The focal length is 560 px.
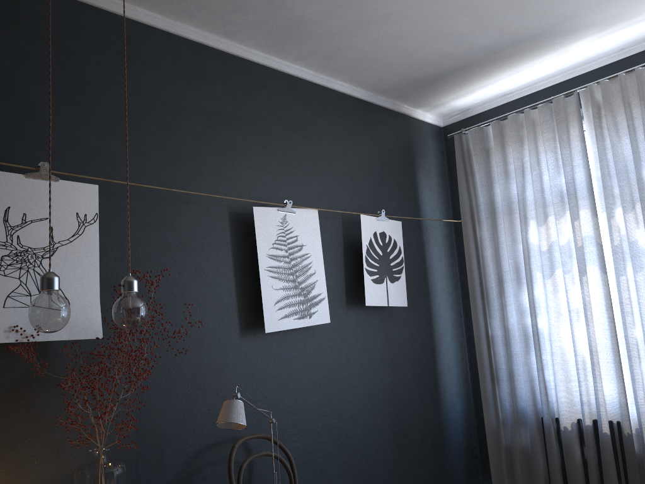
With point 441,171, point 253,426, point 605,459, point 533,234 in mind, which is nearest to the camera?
point 253,426

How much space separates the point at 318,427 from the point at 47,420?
1436 millimetres

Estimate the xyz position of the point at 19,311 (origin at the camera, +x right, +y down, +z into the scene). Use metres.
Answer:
(-1.13, 0.22, 2.07)

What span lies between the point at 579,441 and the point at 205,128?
2.90m

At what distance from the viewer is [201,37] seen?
9.70 feet

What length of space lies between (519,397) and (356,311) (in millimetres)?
1303

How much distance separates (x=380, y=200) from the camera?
12.5ft

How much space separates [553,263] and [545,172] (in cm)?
60

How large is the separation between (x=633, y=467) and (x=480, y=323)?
124 cm

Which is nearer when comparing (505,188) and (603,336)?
(603,336)

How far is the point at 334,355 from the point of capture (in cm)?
327

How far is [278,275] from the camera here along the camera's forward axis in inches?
116

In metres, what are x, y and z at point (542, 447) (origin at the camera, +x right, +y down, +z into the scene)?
(1.42, 1.27, 3.61)

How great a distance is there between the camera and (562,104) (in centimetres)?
357

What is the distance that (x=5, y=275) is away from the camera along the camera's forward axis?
207cm

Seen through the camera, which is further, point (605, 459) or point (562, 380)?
point (562, 380)

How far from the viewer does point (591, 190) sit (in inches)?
134

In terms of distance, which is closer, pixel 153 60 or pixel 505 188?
pixel 153 60

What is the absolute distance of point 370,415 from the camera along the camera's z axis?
3.40 meters

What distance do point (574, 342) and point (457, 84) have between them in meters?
1.86

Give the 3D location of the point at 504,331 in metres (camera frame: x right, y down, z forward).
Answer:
(1.24, 0.55, 3.81)

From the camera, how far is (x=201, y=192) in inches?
111

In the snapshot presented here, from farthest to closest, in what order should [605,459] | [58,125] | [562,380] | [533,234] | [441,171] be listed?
[441,171], [533,234], [562,380], [605,459], [58,125]
